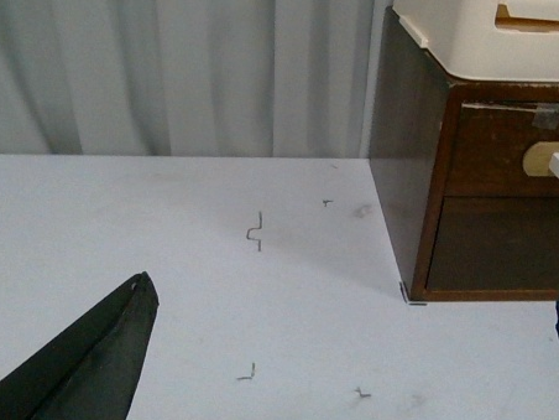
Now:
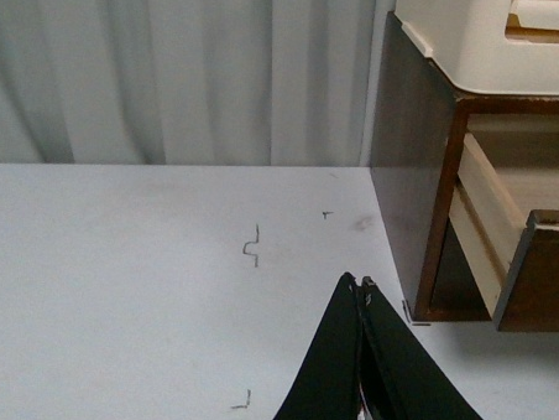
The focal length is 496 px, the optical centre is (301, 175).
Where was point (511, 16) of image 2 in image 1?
[500, 7]
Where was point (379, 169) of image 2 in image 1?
[377, 160]
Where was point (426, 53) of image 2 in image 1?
[421, 44]
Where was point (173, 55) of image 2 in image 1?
[179, 48]
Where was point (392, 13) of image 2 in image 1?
[390, 7]
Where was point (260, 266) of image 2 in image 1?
[263, 251]
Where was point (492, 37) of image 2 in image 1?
[483, 27]
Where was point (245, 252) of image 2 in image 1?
[248, 237]
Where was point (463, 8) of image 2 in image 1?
out of view
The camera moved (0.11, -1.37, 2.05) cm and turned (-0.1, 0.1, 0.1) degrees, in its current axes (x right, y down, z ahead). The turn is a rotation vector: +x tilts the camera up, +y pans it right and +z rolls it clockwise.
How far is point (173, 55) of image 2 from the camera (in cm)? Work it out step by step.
In image 1: (179, 48)
Lens distortion: small
With the camera's turn undone = (179, 48) rotated by (0.1, -0.1, -0.1) degrees = (178, 47)
Shift in y = 47 - 55 = -8 px, too small to triangulate
Depth by eye ~ 58.9 cm
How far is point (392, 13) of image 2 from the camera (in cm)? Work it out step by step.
In image 1: (390, 7)
Lens distortion: small
With the camera's turn undone = (390, 7) rotated by (0.1, -0.1, -0.1) degrees = (389, 6)
Shift in y = 6 - 13 = -7 px, too small to triangulate
Depth by eye ~ 54.3 cm
